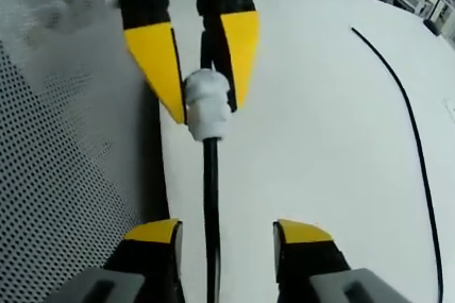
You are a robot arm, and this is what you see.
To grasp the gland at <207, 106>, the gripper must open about 2 cm.
